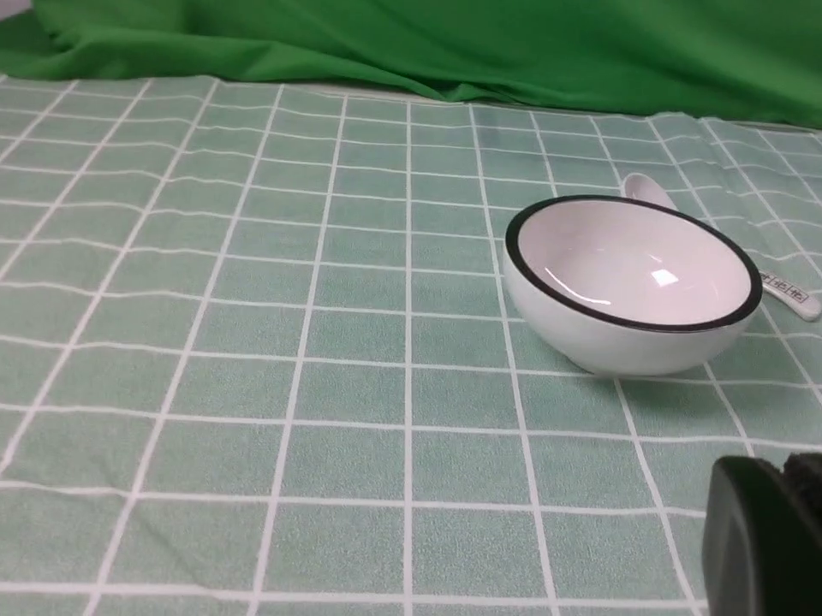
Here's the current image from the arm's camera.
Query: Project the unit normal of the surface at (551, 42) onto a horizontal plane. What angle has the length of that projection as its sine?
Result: roughly 87°
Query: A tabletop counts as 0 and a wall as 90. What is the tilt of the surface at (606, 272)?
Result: roughly 36°
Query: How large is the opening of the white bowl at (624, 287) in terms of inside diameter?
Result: roughly 104 millimetres
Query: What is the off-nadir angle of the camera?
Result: roughly 54°
